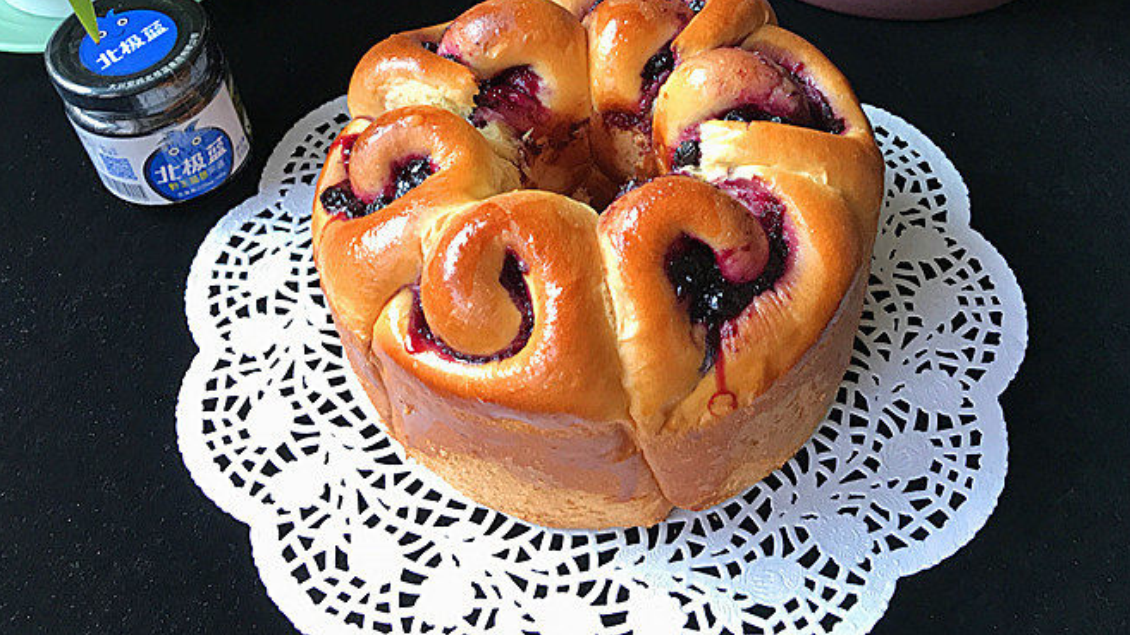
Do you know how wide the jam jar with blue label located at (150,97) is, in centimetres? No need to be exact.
6 centimetres.
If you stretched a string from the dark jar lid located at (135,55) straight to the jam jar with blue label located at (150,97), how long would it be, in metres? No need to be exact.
0.02 metres.
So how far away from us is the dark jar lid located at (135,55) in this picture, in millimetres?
655 millimetres.
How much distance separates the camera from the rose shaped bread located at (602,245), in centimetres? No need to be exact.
57 centimetres.
